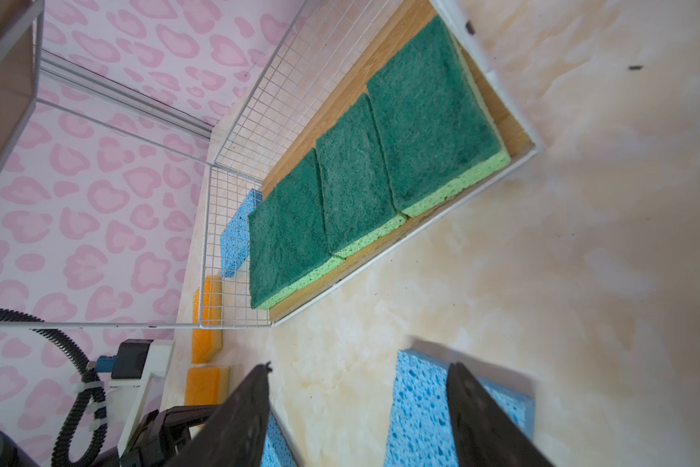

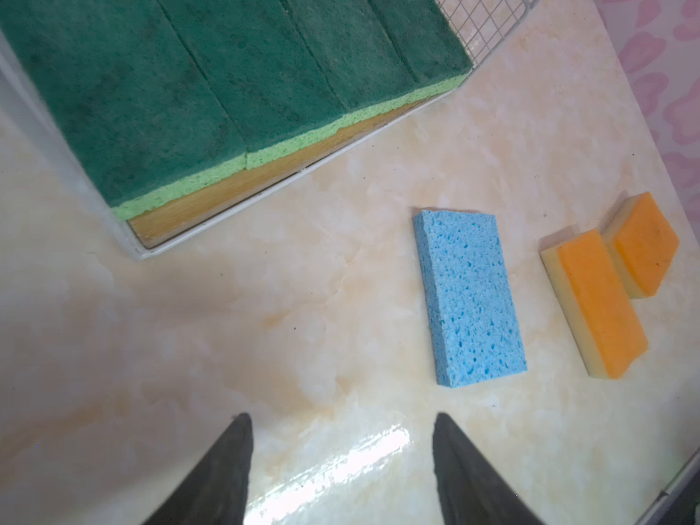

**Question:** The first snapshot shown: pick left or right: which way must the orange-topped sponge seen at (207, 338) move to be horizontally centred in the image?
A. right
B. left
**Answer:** A

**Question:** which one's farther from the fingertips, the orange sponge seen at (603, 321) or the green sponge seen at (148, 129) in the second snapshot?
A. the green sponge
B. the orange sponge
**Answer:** B

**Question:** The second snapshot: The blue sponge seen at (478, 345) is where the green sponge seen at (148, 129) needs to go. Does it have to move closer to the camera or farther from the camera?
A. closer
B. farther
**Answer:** B

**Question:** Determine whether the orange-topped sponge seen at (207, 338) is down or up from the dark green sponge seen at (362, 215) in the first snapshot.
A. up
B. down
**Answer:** B

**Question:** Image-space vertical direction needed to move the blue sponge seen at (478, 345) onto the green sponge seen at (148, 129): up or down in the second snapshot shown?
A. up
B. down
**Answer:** A

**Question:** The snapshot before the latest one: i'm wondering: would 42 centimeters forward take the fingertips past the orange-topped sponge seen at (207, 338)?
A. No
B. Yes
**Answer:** B

